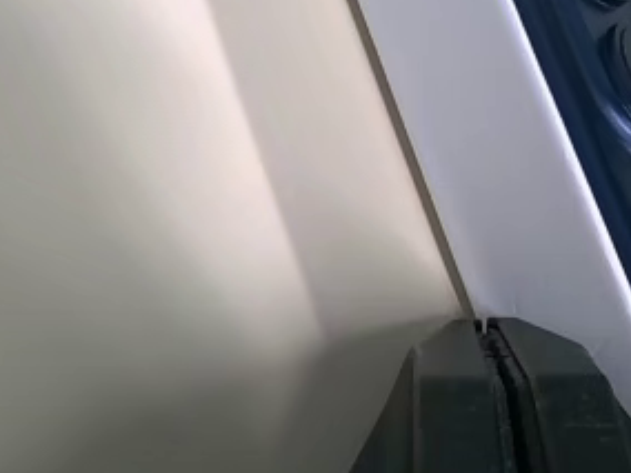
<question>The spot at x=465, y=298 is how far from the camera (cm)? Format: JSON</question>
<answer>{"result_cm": 11.1}</answer>
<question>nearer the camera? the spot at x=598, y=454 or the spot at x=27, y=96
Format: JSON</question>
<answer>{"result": "spot at x=598, y=454"}</answer>
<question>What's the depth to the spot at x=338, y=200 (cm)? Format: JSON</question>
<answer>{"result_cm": 10.8}</answer>
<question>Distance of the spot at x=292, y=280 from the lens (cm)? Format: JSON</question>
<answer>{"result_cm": 9.9}</answer>
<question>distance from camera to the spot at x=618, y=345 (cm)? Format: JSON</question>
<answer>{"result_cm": 9.2}</answer>
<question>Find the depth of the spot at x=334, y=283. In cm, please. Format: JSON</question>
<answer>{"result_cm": 10.2}</answer>
